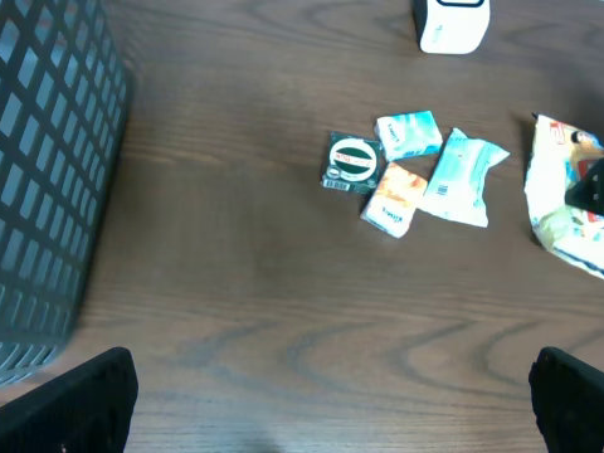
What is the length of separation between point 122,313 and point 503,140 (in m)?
0.508

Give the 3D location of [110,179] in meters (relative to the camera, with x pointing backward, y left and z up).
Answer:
(-0.448, 0.203, 0.050)

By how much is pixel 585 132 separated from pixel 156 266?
550 millimetres

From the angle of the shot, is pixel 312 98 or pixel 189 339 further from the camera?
pixel 312 98

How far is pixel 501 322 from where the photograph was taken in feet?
1.466

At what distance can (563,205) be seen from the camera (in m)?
0.474

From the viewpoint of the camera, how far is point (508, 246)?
0.480m

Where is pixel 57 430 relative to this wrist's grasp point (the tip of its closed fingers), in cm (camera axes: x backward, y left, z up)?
(2.2, 4.8, -0.1)

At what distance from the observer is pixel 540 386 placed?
8.8 centimetres

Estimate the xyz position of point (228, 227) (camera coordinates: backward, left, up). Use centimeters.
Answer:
(-46.4, 8.1, -0.1)

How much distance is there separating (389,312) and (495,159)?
0.736 ft

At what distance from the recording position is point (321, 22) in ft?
1.887

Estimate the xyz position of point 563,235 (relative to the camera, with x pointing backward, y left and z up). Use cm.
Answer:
(-45.8, -30.8, -1.1)

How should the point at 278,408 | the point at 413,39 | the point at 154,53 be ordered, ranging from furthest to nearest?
the point at 413,39
the point at 154,53
the point at 278,408

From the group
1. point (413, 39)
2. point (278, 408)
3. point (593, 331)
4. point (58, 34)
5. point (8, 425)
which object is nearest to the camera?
point (8, 425)

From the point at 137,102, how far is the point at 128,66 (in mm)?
56

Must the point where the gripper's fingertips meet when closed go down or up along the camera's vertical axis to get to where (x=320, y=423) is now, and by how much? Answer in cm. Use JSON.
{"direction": "down", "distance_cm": 16.0}

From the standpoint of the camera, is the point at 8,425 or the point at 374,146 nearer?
the point at 8,425

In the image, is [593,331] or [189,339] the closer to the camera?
[189,339]

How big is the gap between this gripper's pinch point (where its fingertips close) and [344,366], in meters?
0.347

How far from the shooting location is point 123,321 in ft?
1.386

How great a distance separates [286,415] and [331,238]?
0.191 meters

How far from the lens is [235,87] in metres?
0.527

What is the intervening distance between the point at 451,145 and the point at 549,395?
0.450 meters

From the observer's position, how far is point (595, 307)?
460 mm

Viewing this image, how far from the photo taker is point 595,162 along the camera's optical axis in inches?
16.99

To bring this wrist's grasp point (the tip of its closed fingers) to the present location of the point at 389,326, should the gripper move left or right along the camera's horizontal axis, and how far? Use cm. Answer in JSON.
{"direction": "right", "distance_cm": 8.9}
